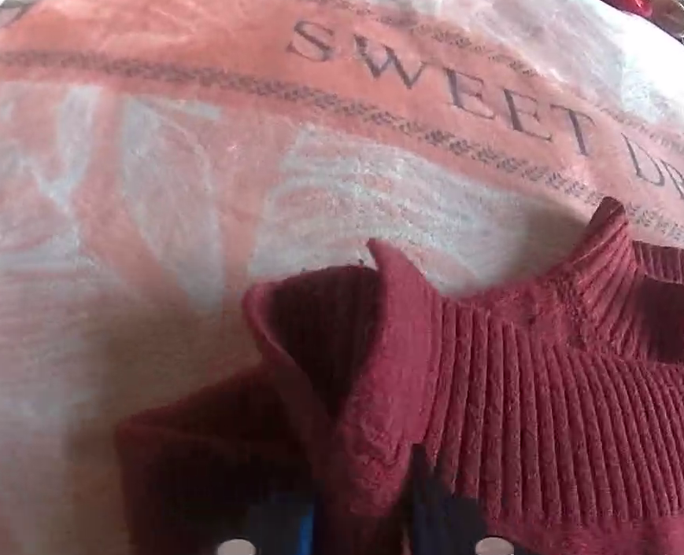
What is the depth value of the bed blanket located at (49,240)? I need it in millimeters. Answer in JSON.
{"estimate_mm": 151}
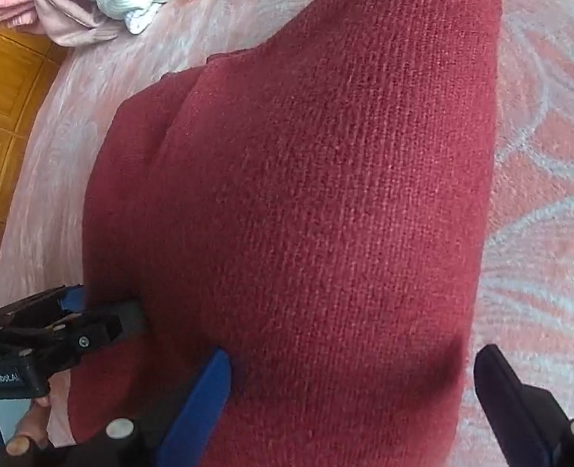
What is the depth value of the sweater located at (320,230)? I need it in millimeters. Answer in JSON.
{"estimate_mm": 105}
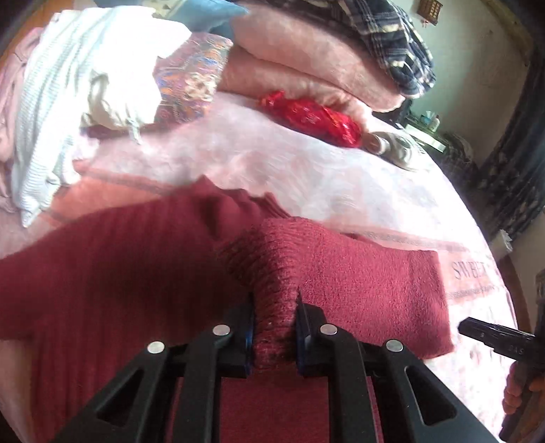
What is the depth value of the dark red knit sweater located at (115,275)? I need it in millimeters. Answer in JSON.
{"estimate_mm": 188}
